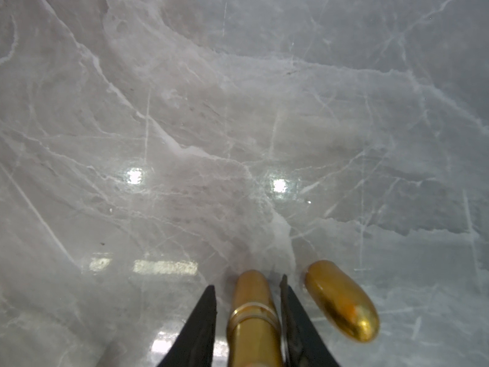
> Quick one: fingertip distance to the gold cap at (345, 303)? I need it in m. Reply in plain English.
The gap between the jaw tips and the gold cap at (345, 303) is about 0.041 m.
